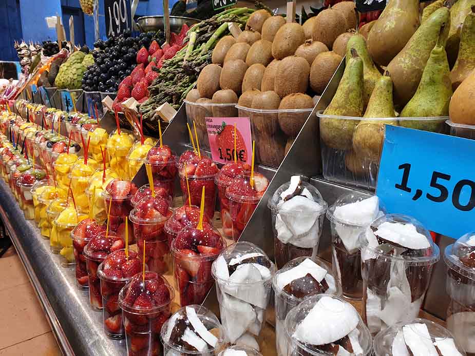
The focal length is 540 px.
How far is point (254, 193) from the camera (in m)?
0.88
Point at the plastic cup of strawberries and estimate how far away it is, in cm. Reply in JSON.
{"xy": [113, 286], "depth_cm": 84.0}
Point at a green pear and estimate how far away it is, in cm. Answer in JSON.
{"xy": [430, 92], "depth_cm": 72.4}
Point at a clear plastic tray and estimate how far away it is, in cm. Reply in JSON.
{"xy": [357, 145], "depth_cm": 77.8}
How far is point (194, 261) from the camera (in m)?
0.78
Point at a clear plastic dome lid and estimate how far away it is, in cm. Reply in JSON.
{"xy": [400, 239], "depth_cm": 61.6}
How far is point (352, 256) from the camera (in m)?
0.72
